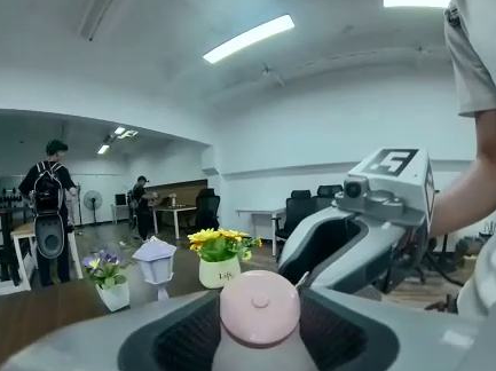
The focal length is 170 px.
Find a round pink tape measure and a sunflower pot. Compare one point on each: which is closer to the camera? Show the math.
Round pink tape measure: at (258, 305), depth ≈ 8.5 cm
Sunflower pot: at (215, 274), depth ≈ 44.4 cm
Comparison: 8.5 < 44.4
Answer: round pink tape measure
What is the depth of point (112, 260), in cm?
31.6
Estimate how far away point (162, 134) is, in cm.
263.6
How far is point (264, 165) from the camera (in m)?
3.048
